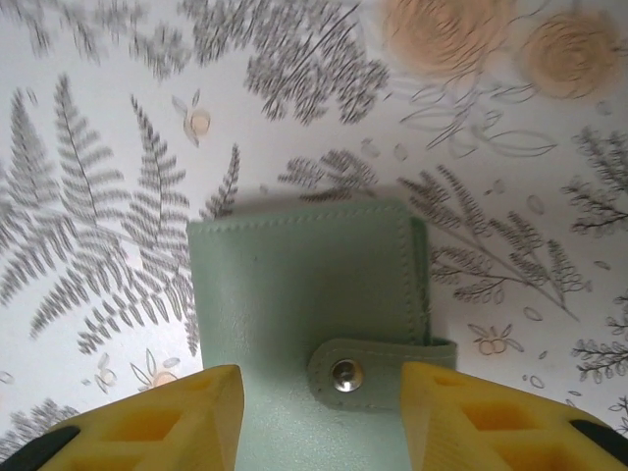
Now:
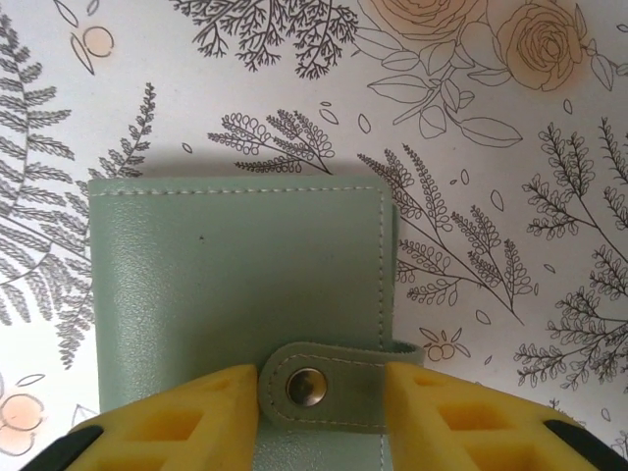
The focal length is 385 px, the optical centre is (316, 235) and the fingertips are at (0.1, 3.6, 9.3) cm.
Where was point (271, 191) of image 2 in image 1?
[313, 219]
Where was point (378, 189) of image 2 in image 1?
[395, 209]
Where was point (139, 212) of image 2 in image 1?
[221, 244]
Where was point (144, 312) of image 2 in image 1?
[227, 318]
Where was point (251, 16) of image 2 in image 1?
[302, 84]
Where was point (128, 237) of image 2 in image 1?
[214, 263]
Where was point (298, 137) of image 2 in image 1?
[346, 171]
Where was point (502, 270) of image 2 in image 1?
[548, 269]
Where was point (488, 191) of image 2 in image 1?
[525, 197]
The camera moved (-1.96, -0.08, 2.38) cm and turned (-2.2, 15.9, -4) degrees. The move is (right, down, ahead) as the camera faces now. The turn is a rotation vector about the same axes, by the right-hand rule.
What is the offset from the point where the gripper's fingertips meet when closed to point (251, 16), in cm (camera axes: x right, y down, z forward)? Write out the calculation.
Same point in image 1: (302, 84)
Lens distortion: small
Without the rotation = (302, 84) rotated by (2.2, -15.9, 4) degrees = (202, 54)
Parallax in x = 202 - 251 = -49 px
Pixels from centre = 202 - 316 = -114 px
Depth = (focal length · move right - pixels from centre · move ahead) / parallax = (385 · (-1.96) - (-114) · 2.38) / (-49) = (-754.6 - (-271.32)) / (-49) = -483.28 / (-49) = 9.9 cm
Right of the camera = (x - centre x) · depth / focal length = (251 - 316) · 9.9 / 385 = -1.7 cm
Down from the camera = (y - centre y) · depth / focal length = (16 - 235) · 9.9 / 385 = -5.6 cm
Offset = (right, down, depth) - fingertips = (-1.7, -5.6, 9.9) - (0.1, 3.6, 9.3) = (-1.8, -9.2, 0.6) cm
Would closing now pinch that exact spot? no
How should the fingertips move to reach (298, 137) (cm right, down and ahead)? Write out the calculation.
Same point in image 1: (346, 171)
Lens distortion: small
Without the rotation = (346, 171) rotated by (2.2, -15.9, 4) degrees = (243, 153)
Parallax in x = 243 - 298 = -55 px
Pixels from centre = 243 - 316 = -73 px
Depth = (focal length · move right - pixels from centre · move ahead) / parallax = (385 · (-1.96) - (-73) · 2.38) / (-55) = (-754.6 - (-173.74)) / (-55) = -580.86 / (-55) = 10.6 cm
Right of the camera = (x - centre x) · depth / focal length = (298 - 316) · 10.6 / 385 = -0.5 cm
Down from the camera = (y - centre y) · depth / focal length = (137 - 235) · 10.6 / 385 = -2.7 cm
Offset = (right, down, depth) - fingertips = (-0.5, -2.7, 10.6) - (0.1, 3.6, 9.3) = (-0.6, -6.3, 1.3) cm
Would closing now pinch that exact spot? no
